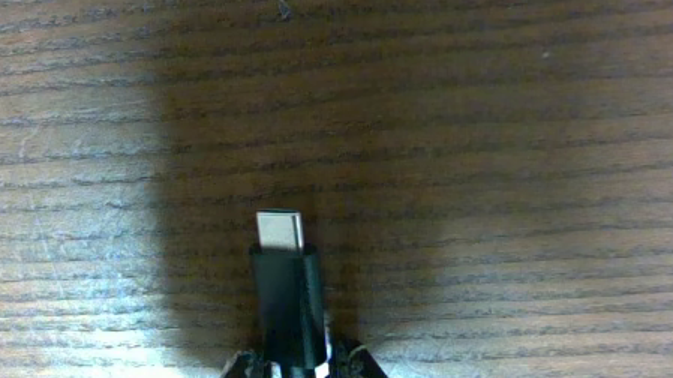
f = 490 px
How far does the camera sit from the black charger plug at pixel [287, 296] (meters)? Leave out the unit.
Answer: 0.086
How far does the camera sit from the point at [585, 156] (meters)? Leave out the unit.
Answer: 0.089
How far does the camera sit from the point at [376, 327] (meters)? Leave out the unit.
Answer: 0.095
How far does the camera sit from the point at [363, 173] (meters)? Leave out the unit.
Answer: 0.086
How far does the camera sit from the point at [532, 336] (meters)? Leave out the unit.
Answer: 0.098
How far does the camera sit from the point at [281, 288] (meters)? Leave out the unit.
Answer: 0.086
